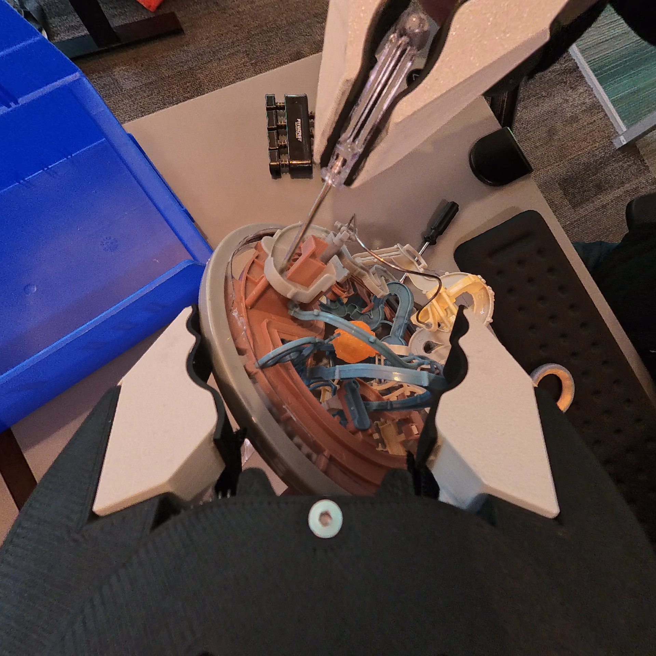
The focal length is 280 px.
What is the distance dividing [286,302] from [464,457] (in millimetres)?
99

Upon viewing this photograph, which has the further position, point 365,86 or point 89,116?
point 89,116

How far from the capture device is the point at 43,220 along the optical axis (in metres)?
0.252

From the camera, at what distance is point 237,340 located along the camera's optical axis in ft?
0.385

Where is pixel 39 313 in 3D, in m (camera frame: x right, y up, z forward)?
(-0.255, 0.013, 0.244)

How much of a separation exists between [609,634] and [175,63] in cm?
164.9

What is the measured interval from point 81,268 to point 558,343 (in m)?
0.466

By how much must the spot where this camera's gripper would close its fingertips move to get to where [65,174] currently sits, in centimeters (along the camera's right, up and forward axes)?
(-24.7, 12.9, 10.7)

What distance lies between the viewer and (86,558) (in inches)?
1.88

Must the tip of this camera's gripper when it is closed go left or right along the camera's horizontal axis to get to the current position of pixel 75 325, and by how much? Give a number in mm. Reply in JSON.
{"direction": "left", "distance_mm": 226}

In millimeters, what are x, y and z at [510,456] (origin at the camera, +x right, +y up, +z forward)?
(42, -29, 63)

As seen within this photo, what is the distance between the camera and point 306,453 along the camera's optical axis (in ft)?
0.354

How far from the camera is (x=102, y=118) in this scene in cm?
22.0

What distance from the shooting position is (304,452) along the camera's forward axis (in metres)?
0.108

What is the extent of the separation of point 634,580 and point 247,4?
5.989ft

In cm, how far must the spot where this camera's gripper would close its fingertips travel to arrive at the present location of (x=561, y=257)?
28.2

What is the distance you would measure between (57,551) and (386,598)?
0.186 ft

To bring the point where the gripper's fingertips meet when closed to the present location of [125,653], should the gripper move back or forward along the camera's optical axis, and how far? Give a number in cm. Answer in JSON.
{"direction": "back", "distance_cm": 11.5}

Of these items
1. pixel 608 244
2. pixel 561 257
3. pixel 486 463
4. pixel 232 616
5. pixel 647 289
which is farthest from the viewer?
pixel 608 244

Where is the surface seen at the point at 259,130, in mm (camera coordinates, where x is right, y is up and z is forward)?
(-72, 208, 290)

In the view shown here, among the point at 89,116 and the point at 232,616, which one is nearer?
the point at 232,616

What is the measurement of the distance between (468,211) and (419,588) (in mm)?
348

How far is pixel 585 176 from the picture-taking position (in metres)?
1.261

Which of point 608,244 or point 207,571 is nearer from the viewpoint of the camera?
point 207,571

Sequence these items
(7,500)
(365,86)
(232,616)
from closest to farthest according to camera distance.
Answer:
(232,616) < (365,86) < (7,500)

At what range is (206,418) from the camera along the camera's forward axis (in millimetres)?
72

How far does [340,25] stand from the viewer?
0.078 m
